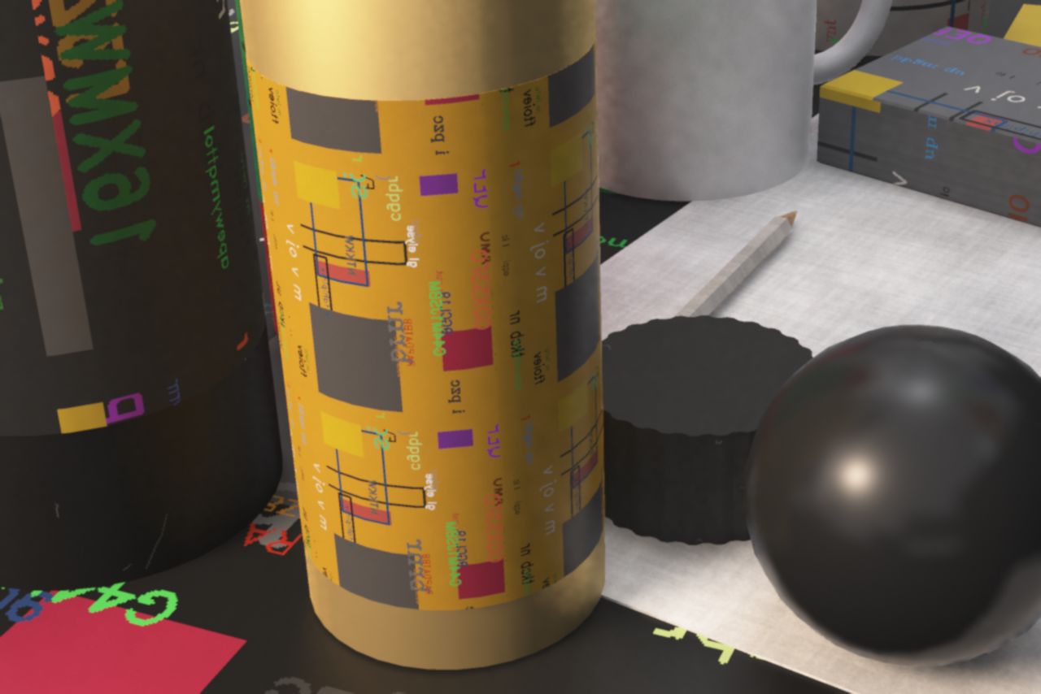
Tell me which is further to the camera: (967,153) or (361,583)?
(967,153)

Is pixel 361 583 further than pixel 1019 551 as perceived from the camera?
Yes

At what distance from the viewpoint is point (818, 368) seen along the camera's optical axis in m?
0.34

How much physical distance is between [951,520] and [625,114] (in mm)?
261

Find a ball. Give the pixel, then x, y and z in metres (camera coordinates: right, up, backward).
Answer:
[903,495], at (0.068, -0.026, -0.312)

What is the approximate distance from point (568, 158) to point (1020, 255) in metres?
0.24

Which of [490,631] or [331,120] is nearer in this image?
[331,120]

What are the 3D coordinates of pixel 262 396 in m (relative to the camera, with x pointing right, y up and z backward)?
(-0.059, -0.012, -0.402)

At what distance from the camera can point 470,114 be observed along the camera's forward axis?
0.979ft

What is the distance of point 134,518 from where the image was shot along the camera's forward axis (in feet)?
1.25

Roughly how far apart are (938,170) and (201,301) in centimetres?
26.7

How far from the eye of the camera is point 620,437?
385 mm

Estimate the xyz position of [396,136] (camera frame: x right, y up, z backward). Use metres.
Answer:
(-0.021, 0.036, -0.299)

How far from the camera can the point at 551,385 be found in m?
0.33

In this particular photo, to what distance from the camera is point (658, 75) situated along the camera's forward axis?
0.54 metres

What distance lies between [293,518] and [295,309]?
9.0 centimetres

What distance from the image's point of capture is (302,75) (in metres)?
0.30

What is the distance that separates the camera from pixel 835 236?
0.53 meters
